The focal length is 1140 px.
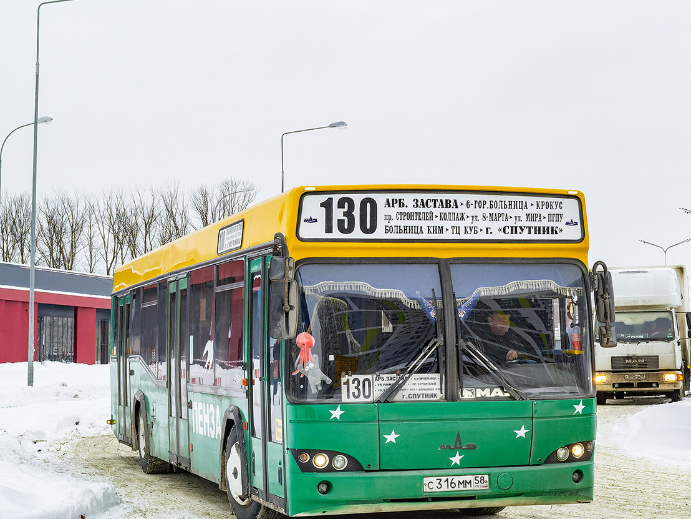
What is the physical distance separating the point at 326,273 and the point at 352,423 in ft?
3.69

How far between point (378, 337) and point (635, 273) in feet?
67.7

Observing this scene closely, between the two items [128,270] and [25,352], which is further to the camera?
[25,352]

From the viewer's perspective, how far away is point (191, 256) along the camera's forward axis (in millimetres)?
11723

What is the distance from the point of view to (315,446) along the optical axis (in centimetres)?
818

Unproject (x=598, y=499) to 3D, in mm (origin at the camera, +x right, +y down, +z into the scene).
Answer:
(2513, 2381, 11173)

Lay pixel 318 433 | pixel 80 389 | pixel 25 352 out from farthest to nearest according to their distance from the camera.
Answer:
1. pixel 25 352
2. pixel 80 389
3. pixel 318 433

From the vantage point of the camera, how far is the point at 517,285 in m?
8.64

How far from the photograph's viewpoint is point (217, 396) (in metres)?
10.4

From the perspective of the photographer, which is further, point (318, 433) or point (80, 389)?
point (80, 389)

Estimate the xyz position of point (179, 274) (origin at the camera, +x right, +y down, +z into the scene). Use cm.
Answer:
(-176, 16, 1213)

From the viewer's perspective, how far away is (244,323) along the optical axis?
9629mm

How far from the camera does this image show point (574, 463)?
28.1 feet

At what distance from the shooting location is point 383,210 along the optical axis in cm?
871

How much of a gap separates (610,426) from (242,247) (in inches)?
523

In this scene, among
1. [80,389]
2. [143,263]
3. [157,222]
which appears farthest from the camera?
[157,222]

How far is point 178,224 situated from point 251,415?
68703mm

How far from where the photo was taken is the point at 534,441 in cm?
842

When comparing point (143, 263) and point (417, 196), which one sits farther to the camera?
point (143, 263)

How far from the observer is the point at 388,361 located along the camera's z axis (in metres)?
8.29

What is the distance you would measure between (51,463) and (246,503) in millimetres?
5718

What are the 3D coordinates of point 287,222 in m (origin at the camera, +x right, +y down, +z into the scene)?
(-0.44, -0.28, 8.58)

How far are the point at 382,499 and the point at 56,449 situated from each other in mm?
10244
